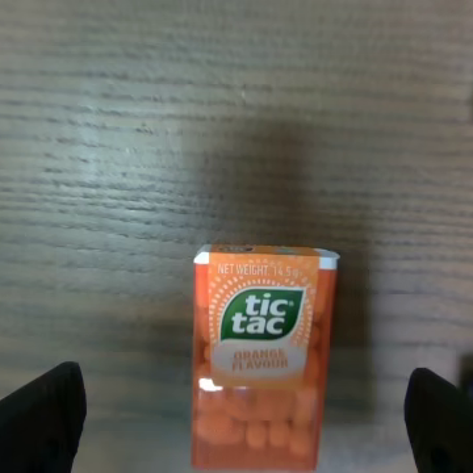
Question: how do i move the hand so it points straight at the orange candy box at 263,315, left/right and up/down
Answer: Right 0.005m / up 0.008m

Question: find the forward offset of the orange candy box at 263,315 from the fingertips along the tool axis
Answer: 0.019m

